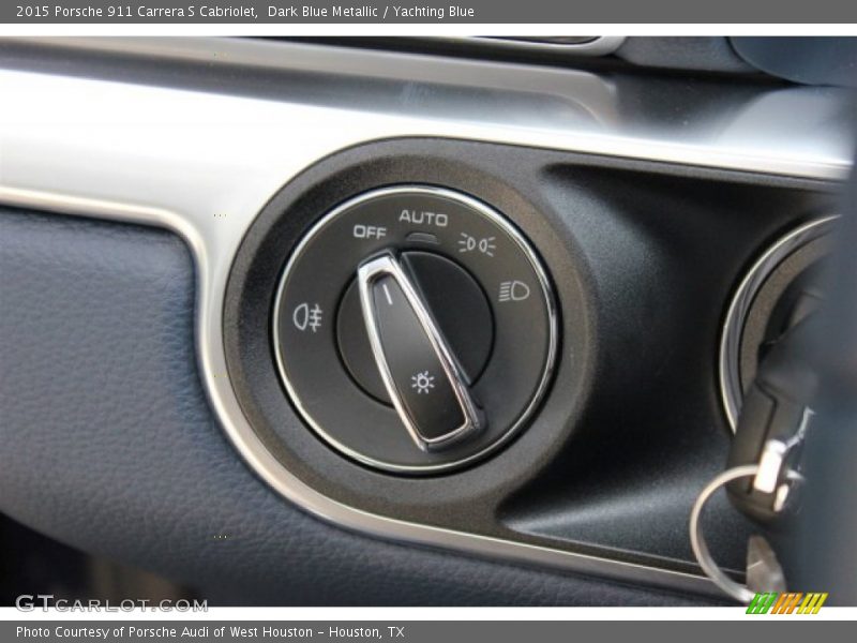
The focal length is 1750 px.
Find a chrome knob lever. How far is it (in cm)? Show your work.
Location: (415, 358)
Opposite edges: (370, 259), (453, 442)
Size in the image = sqrt((453 - 370)^2 + (442 - 259)^2) = 201 px
True size: about 4.1 cm
Distance = focal length * true size / size in the image = 1750 * 4.1 / 201 = 35.7 cm
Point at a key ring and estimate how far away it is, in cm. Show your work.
Location: (700, 537)
Opposite edges: (715, 584), (734, 467)
Size in the image = sqrt((734 - 715)^2 + (584 - 467)^2) = 119 px
True size: about 2.4 cm
Distance = focal length * true size / size in the image = 1750 * 2.4 / 119 = 35.3 cm
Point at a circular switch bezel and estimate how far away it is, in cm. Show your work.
Location: (320, 347)
Opposite edges: (275, 360), (552, 294)
Size in the image = sqrt((552 - 275)^2 + (360 - 294)^2) = 285 px
True size: about 6.0 cm
Distance = focal length * true size / size in the image = 1750 * 6.0 / 285 = 36.8 cm
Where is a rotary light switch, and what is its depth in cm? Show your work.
Location: (415, 329)
Opposite edges: (363, 194), (466, 462)
Size in the image = sqrt((466 - 363)^2 + (462 - 194)^2) = 287 px
True size: about 6.0 cm
Distance = focal length * true size / size in the image = 1750 * 6.0 / 287 = 36.6 cm
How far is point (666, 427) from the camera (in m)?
0.378
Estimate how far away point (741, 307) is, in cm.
37.3
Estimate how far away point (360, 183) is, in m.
0.365
